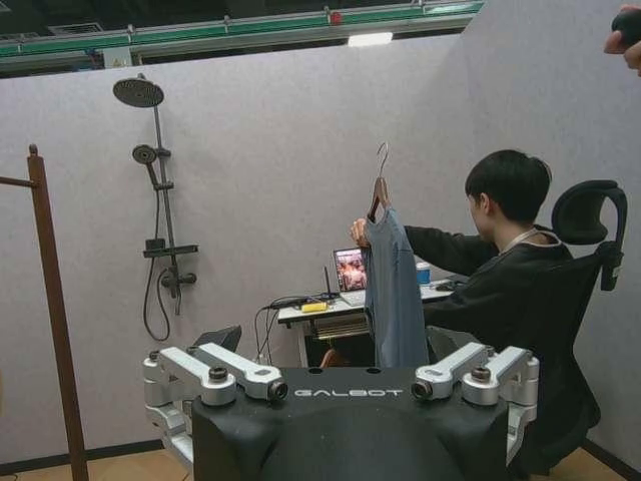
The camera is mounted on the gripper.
- measured depth of the surface at <298, 225>: 2.26 m.
- point-to-point distance the surface at <53, 20>–the surface at <144, 432>: 4.30 m.
- distance camera to the surface at <243, 146>: 2.24 m.
- depth at the surface at <98, 361>: 2.19 m.
